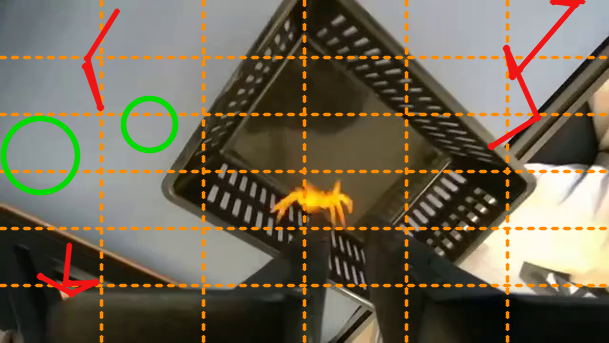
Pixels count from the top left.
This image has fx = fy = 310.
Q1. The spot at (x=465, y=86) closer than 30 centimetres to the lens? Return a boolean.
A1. True

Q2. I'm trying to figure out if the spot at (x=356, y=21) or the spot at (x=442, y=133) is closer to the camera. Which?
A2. The spot at (x=356, y=21)

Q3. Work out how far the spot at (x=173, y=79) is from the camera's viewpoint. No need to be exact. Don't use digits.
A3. Sixteen centimetres

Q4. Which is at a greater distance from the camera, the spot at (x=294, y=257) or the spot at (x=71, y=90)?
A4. The spot at (x=71, y=90)

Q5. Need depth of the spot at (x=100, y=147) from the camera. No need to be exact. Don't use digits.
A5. Seventeen centimetres

